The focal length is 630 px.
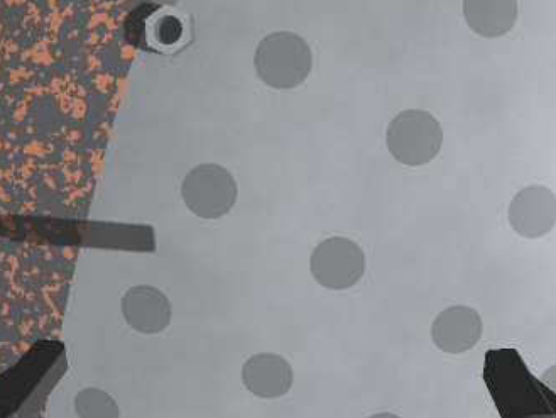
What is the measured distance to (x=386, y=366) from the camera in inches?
7.65

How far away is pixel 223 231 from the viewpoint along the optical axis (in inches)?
7.41

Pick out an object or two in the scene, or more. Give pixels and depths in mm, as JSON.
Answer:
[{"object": "nut", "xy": [154, 27], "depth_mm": 171}]

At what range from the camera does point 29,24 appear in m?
0.178

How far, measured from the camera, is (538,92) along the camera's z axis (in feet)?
0.566

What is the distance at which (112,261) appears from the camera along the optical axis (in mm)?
193
